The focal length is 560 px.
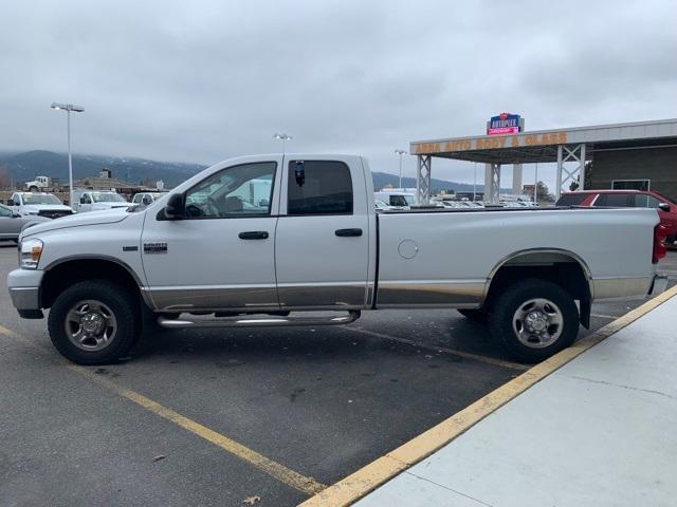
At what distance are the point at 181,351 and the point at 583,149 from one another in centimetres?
2166

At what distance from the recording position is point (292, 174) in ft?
17.9

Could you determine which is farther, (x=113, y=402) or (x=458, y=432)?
(x=113, y=402)

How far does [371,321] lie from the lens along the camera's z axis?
745 cm

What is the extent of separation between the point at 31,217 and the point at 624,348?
765 inches

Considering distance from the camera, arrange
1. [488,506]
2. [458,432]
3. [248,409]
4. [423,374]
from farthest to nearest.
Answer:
[423,374] → [248,409] → [458,432] → [488,506]

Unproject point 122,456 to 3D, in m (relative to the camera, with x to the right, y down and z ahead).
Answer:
(-1.40, 1.32, 3.64)

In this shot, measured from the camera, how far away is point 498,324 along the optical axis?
18.0ft

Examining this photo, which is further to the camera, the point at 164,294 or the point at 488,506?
the point at 164,294

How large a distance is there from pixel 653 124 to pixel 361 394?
20.3 metres

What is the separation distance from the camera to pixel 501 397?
435 centimetres

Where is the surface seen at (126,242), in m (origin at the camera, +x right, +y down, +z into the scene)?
(-2.00, -0.10, 5.30)

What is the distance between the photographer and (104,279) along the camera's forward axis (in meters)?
5.53

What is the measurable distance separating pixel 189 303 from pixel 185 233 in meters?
0.67

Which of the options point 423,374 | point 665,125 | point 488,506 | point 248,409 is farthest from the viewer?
point 665,125

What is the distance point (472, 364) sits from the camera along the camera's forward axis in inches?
221

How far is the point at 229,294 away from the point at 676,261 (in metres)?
13.3

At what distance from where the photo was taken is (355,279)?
17.5 ft

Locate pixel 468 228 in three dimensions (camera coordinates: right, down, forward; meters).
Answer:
(1.23, -0.24, 5.34)

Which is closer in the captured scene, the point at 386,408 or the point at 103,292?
the point at 386,408

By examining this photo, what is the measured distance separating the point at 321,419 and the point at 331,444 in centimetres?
42

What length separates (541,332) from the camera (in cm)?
552

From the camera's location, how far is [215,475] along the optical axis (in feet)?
11.2
